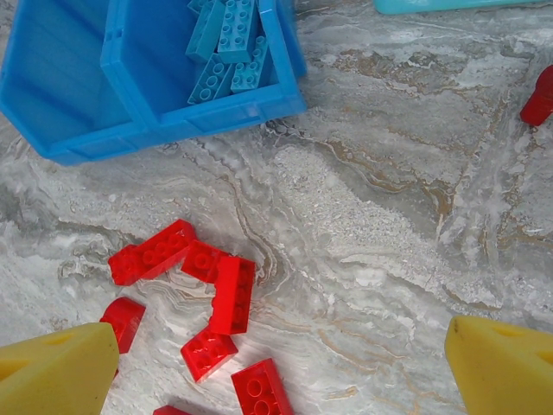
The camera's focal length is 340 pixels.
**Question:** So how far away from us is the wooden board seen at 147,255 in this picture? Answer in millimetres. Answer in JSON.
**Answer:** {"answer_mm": null}

**Question:** how far is it the table seen at 389,216 to the spot at 114,111
Answer in millimetres. Answer in JSON.
**Answer:** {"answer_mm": 368}

**Question:** Where in the image can you see any red legos? Answer in JSON.
**Answer:** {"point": [231, 294]}

**Question:** Which is closer to the camera if you compare the spot at 495,148 and the spot at 172,164? Answer in JSON.
**Answer:** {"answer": "spot at 495,148"}

